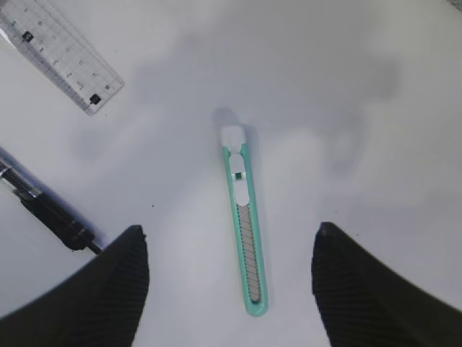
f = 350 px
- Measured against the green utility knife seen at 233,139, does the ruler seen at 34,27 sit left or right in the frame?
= left
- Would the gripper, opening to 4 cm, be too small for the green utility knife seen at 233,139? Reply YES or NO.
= NO.
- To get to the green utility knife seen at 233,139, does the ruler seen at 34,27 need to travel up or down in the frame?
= down
